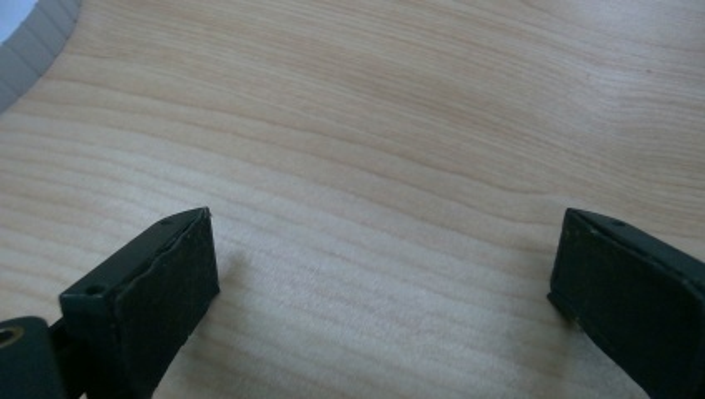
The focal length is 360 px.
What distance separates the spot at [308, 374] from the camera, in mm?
About 88 mm.
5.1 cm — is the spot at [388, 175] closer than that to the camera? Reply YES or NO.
NO.
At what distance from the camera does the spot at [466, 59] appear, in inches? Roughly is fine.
About 5 in.
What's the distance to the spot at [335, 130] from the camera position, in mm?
About 122 mm.
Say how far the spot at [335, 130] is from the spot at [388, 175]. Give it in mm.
About 24 mm.
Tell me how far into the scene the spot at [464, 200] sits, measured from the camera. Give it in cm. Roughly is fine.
About 11 cm.
